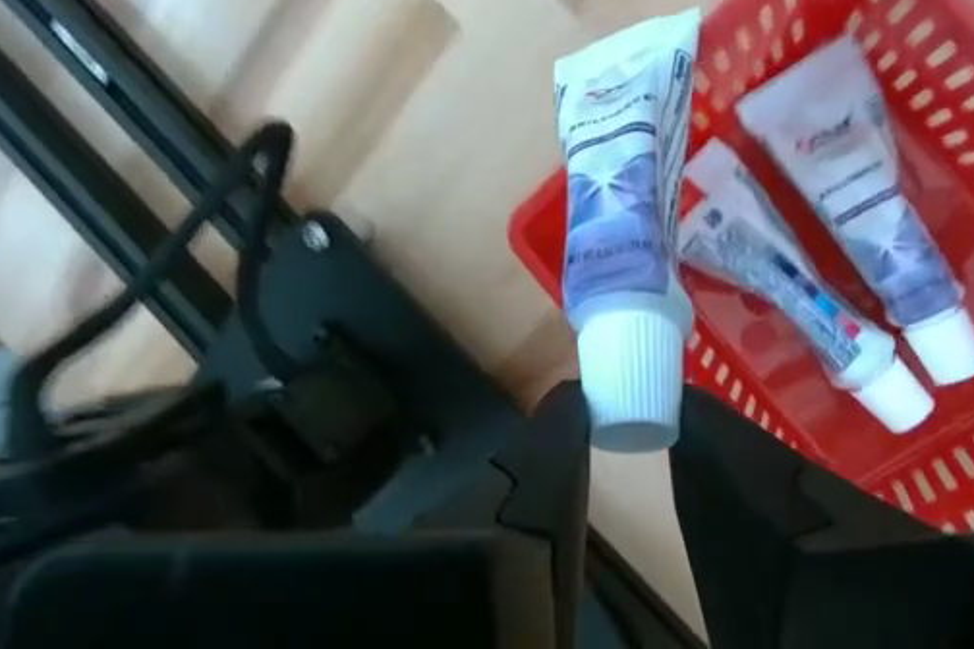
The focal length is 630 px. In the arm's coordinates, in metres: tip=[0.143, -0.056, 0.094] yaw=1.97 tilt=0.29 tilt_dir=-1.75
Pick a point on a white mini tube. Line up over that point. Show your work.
White mini tube: pixel (619, 205)
Spot straight below the gripper: (631, 416)
Offset right in the image ≈ -0.004 m
Offset up in the image ≈ 0.036 m
Image right, in the arm's axes = (cos(yaw), sin(yaw)) = (cos(1.97), sin(1.97)) = (-0.389, 0.921)
Image up, in the arm's axes = (-sin(yaw), cos(yaw)) = (-0.921, -0.389)
Move = offset right × image right + offset up × image up = -0.004 × (-0.389, 0.921) + 0.036 × (-0.921, -0.389) = (-0.032, -0.018) m
New position = tip + move = (0.143, -0.056) + (-0.032, -0.018) = (0.111, -0.074) m
Length of the move = √((-0.032)² + (-0.018)²) = 0.037 m
Lined up to begin with (within 0.02 m)? 0.037 ≥ 0.02, so no
